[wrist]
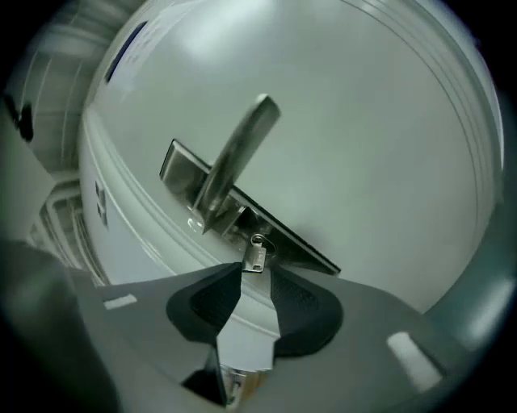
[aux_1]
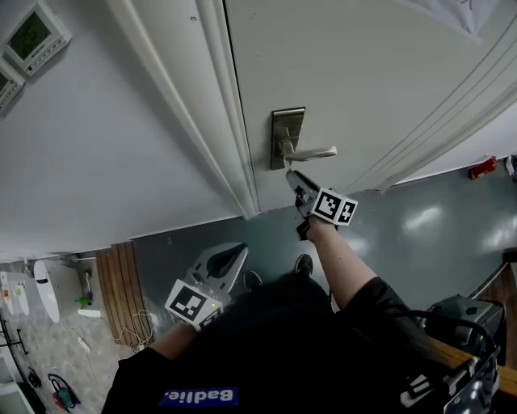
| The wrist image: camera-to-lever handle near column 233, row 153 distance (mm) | 75 |
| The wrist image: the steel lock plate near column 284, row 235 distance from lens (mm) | 148 |
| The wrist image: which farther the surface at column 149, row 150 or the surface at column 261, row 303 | surface at column 261, row 303 |
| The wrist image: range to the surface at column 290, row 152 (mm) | 129 |
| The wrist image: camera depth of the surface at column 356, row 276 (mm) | 156 |
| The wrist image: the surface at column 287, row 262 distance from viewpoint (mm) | 160 |
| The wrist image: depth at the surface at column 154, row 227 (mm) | 201 |
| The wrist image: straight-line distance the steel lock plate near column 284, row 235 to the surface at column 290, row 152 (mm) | 100 |
